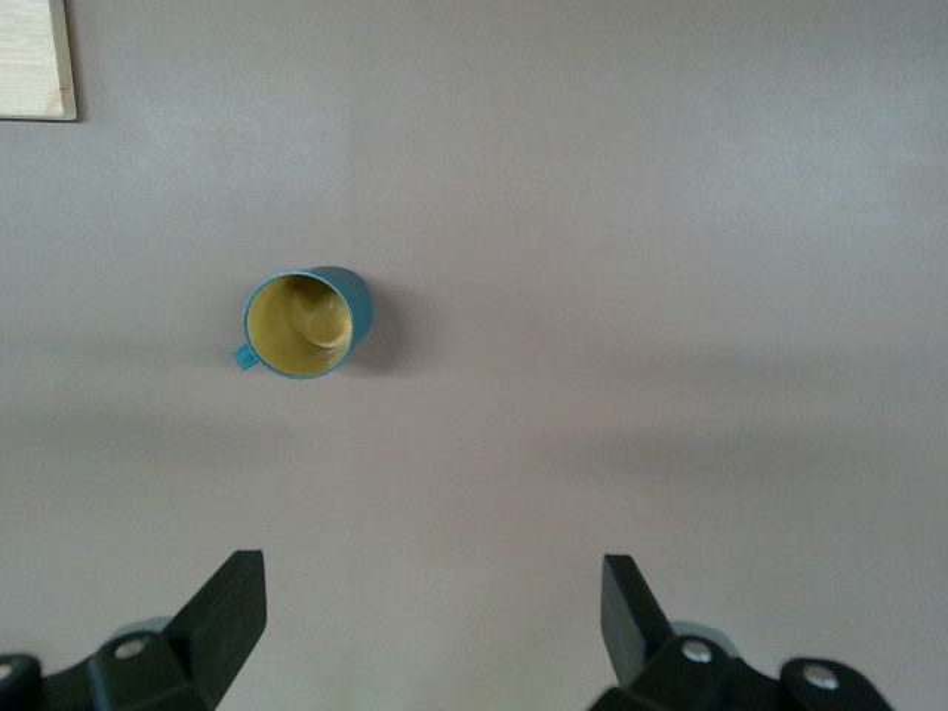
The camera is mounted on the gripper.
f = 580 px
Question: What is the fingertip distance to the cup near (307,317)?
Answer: 15.2 in

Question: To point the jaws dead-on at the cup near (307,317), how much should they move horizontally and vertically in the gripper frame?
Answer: left 5.4 in / up 2.2 in

